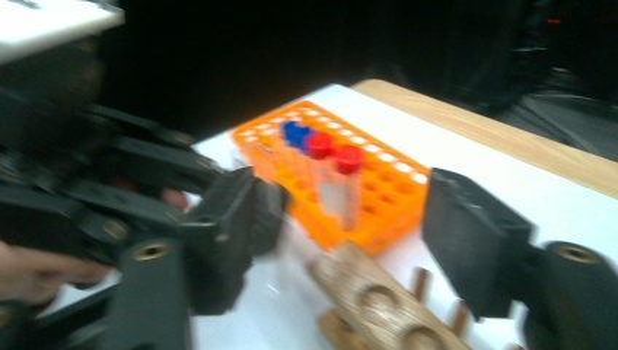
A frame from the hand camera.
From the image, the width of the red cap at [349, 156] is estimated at 0.6 in.
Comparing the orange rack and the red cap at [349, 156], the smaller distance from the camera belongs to the red cap.
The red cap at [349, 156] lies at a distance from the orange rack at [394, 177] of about 4.2 in.
